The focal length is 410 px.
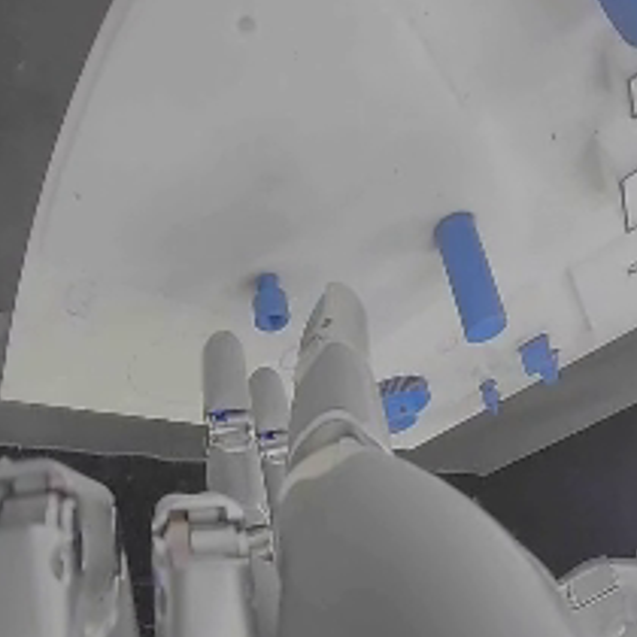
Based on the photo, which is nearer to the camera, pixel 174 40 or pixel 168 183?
pixel 174 40

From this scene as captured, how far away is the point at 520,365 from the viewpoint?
304 millimetres

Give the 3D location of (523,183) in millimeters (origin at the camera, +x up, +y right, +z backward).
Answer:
(49, 83, -158)

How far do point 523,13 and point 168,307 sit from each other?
0.152 metres

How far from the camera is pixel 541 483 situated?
28.36 inches

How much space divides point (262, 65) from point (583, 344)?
12.24 inches

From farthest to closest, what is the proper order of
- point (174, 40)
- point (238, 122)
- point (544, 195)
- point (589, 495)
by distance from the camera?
1. point (589, 495)
2. point (544, 195)
3. point (238, 122)
4. point (174, 40)

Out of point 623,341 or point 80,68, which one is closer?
point 80,68

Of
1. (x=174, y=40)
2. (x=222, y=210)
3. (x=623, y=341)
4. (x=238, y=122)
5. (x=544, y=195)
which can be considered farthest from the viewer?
(x=623, y=341)

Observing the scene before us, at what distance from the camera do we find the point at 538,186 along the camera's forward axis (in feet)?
0.524

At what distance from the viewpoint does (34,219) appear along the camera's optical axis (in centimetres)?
12.5

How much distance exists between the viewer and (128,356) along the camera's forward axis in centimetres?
19.0

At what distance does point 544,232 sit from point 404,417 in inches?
5.93

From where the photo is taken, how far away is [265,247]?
0.499 feet

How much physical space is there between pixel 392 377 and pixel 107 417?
0.187 m

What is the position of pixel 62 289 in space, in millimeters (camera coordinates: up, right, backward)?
(14, -100, -147)

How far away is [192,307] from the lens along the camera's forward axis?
0.558ft

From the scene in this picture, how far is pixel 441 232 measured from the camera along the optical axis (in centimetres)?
15.3

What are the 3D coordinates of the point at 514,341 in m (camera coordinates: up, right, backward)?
(-0.008, 0.134, -0.264)

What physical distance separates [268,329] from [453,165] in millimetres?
80

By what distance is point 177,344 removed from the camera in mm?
191

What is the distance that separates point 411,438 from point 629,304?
0.797ft

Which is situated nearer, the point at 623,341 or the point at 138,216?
the point at 138,216
